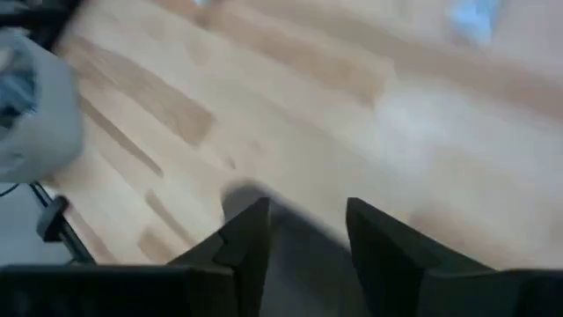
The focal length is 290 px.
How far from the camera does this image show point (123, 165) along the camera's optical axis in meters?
0.373

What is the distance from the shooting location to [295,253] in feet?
0.859

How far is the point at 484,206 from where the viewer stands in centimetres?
21.5

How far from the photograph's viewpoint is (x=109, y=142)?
0.395 meters

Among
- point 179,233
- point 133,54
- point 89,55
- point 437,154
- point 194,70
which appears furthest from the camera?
point 89,55

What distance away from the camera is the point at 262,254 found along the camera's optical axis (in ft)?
0.283

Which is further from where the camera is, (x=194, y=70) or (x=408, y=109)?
(x=194, y=70)

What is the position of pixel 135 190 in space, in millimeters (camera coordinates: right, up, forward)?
(-182, -38, 355)

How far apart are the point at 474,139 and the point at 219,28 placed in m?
0.312

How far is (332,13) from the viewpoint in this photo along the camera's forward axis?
30.6 centimetres

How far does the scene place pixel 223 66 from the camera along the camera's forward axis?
34.8 centimetres

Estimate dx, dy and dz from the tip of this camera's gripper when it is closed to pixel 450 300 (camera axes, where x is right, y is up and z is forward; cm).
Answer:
(1.9, -0.6, -6.0)

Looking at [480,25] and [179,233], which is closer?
[480,25]

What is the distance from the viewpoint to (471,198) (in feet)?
0.720

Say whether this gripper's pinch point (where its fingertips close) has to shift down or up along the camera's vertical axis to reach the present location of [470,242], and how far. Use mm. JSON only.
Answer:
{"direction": "down", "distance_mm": 43}

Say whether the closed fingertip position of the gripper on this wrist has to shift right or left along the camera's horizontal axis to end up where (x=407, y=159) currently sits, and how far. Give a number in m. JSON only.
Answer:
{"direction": "right", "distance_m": 0.097}

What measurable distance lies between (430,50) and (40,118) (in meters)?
0.463

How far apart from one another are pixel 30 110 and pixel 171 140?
218mm

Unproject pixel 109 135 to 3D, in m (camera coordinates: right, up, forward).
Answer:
(-0.242, 0.035, 0.398)

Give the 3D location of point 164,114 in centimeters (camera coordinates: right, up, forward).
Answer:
(-15.1, 5.9, 36.7)

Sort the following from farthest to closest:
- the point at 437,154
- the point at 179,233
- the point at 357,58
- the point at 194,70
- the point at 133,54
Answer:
the point at 133,54
the point at 194,70
the point at 179,233
the point at 357,58
the point at 437,154

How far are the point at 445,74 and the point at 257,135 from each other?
18.6cm

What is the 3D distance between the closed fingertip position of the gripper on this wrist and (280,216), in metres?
0.170

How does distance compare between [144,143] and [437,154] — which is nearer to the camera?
[437,154]

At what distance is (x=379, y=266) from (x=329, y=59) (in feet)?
0.841

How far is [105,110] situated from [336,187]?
35.8 cm

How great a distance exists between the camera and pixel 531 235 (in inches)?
7.90
